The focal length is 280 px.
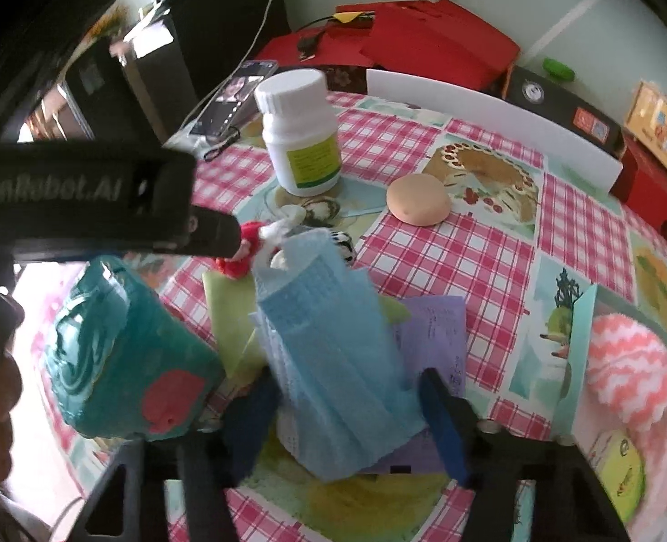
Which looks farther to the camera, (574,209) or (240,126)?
(240,126)

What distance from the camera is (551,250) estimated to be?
17.0 centimetres

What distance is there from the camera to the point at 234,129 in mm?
321

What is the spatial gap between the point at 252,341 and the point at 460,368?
4.17 inches

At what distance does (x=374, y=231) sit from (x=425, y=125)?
171 mm

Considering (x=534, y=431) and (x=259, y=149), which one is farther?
(x=259, y=149)

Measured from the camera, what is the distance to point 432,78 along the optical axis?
0.307m

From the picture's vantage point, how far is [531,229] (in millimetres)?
183

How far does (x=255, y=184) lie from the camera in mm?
250

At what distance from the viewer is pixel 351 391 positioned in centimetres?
9.7

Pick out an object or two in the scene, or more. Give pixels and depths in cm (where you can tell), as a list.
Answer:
- purple paper (437, 332): 13.7 cm
- pink knit (632, 368)
- blue face mask (333, 350)

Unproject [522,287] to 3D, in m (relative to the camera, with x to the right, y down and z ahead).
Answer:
(0.129, 0.008, 0.160)

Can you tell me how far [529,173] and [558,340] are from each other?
0.175m

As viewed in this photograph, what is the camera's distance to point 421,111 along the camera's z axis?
29.3 centimetres

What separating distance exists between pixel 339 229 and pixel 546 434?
197mm

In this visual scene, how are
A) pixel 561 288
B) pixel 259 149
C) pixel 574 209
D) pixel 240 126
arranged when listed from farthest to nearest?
1. pixel 240 126
2. pixel 259 149
3. pixel 574 209
4. pixel 561 288

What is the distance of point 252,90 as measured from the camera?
12.48 inches

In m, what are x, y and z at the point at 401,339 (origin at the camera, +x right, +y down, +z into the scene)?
(0.034, 0.034, 0.134)
